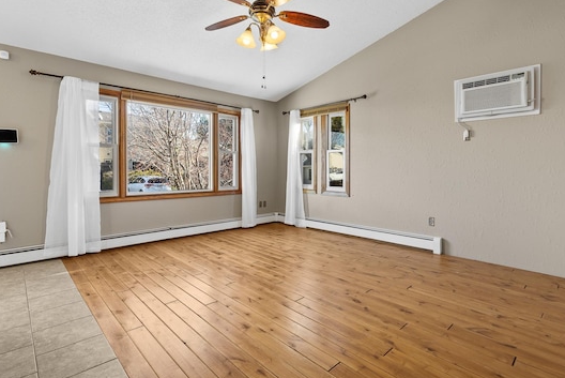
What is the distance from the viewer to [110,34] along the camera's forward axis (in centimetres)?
346

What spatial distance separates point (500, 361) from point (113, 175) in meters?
4.74

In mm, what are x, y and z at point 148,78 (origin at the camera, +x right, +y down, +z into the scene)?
(-2100, -1731, 4507)

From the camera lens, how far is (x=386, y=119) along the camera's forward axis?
4.35 m

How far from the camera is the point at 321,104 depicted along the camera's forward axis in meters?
5.26

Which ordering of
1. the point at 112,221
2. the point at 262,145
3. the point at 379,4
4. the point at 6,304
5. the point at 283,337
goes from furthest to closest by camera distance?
the point at 262,145 > the point at 112,221 > the point at 379,4 > the point at 6,304 > the point at 283,337

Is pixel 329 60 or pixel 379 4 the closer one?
pixel 379 4

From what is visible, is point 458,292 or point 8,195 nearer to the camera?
point 458,292

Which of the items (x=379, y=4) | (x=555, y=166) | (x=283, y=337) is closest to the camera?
(x=283, y=337)

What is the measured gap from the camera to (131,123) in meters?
4.59

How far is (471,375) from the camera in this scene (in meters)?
1.61

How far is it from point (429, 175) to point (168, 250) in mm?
3763

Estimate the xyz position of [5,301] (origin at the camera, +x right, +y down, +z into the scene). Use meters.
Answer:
(-2.40, 0.97, 2.62)

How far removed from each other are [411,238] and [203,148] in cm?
421

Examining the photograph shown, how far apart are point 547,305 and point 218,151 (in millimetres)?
4808

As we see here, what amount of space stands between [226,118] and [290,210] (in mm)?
2183

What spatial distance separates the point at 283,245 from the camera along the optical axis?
4.39 meters

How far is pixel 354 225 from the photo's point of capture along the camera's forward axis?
485 centimetres

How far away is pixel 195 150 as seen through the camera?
6.03 meters

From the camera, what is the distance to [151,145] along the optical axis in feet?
18.9

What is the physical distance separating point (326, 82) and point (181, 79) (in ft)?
8.22

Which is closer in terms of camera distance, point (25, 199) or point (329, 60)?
point (25, 199)

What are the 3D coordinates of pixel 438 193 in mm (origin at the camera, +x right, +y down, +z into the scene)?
(2068, 48, 3871)
